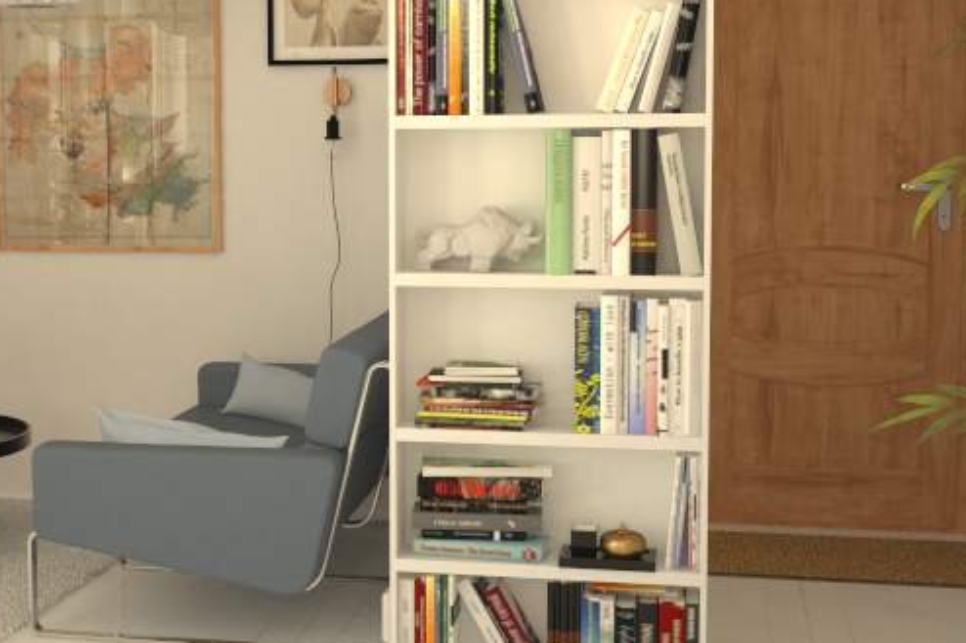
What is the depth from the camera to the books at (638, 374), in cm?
391.9
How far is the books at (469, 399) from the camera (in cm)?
401.3
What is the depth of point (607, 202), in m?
3.938
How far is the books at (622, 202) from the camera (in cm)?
392.8
